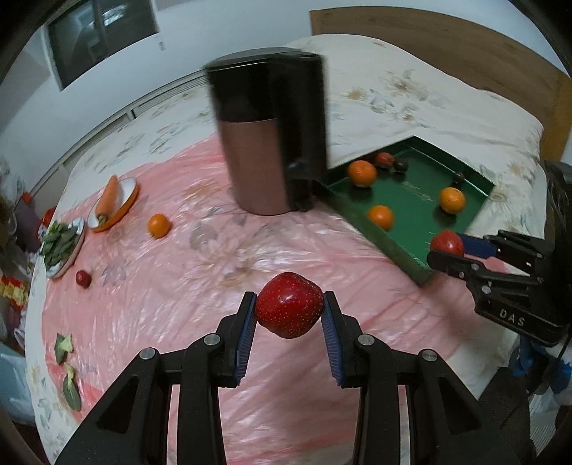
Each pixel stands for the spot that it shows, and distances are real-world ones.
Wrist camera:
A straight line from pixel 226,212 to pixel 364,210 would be 213 mm long.
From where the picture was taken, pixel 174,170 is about 436 mm away.
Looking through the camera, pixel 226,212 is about 344 mm away.
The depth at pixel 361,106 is 546 mm.
